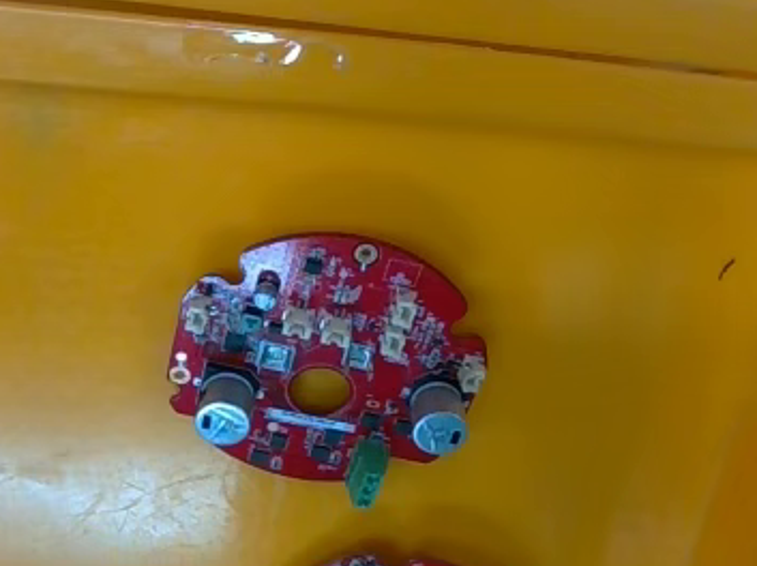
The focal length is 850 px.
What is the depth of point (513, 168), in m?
0.240
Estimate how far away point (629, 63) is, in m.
0.167
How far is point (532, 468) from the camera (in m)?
0.280
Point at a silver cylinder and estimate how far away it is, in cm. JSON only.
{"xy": [226, 406], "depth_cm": 23.8}
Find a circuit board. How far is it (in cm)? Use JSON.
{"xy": [387, 324], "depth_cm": 24.1}
